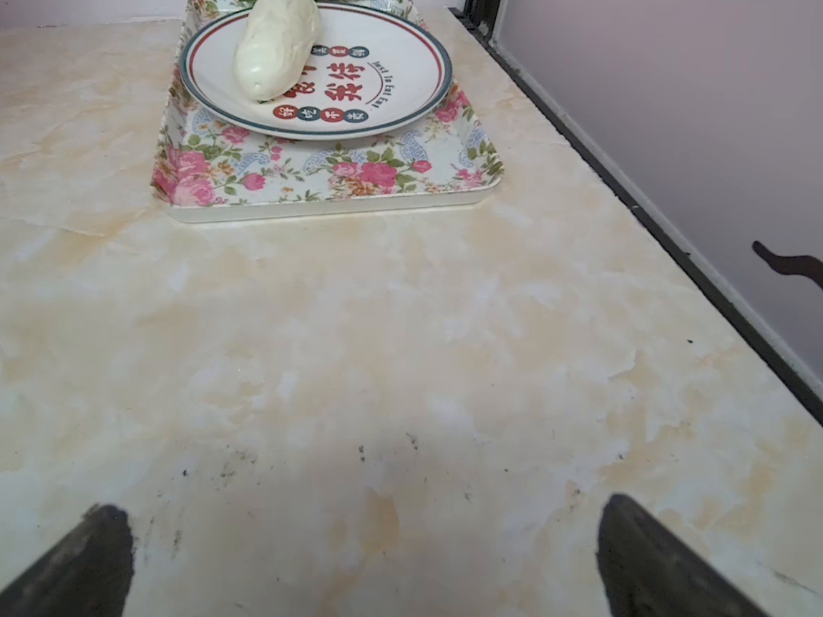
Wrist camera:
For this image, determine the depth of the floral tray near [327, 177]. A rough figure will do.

~31 cm.

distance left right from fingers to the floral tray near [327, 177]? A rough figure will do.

Left 3 cm.

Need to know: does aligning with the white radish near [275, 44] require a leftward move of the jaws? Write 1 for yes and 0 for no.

1

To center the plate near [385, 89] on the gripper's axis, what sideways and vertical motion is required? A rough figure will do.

Right 1 cm and up 3 cm.

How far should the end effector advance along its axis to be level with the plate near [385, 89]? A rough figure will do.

~33 cm.

